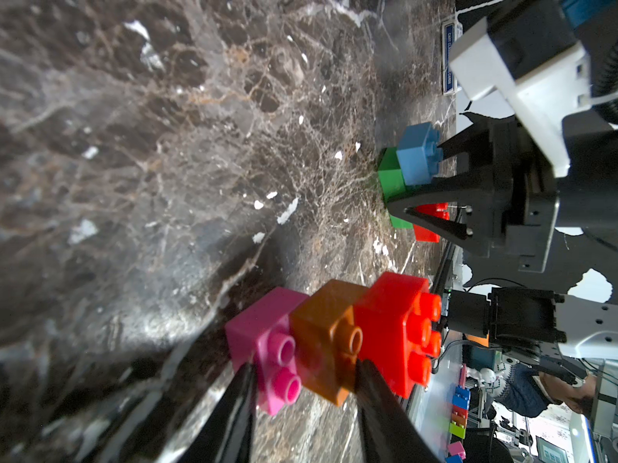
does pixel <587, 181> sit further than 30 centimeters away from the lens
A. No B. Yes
A
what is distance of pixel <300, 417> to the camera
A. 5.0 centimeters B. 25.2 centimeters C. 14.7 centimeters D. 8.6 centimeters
C
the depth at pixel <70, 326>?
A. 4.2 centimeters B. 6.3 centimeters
B
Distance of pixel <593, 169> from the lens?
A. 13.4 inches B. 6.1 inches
B
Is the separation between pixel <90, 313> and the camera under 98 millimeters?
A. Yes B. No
A
